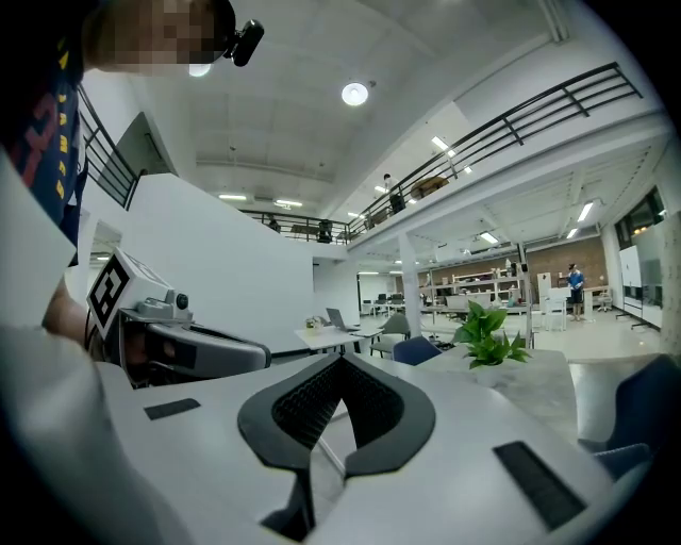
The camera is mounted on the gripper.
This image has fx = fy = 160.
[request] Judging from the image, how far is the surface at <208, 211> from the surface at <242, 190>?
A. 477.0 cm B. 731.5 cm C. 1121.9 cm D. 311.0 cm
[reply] A
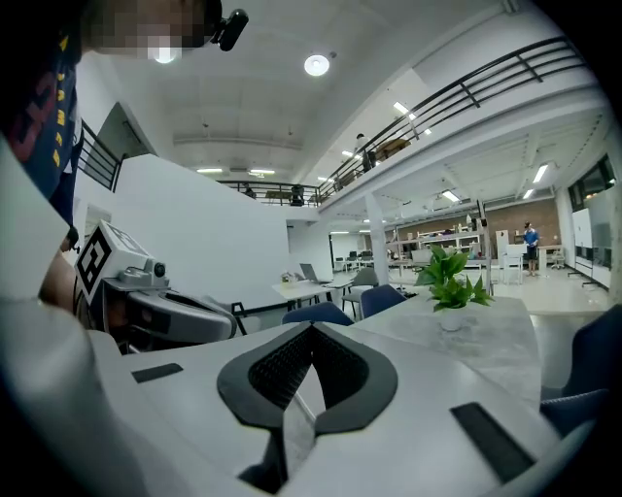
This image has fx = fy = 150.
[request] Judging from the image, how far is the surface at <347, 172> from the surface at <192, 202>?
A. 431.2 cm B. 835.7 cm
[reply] A
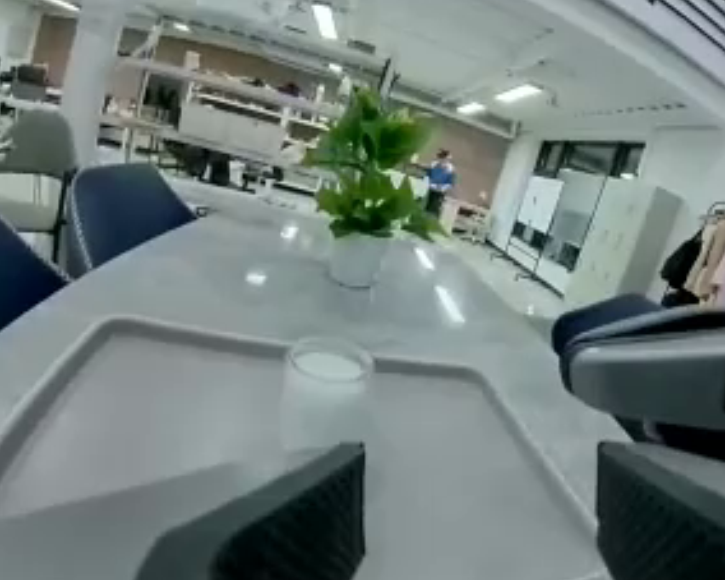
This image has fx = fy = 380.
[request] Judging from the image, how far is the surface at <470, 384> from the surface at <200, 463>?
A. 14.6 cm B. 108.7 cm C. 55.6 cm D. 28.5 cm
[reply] D
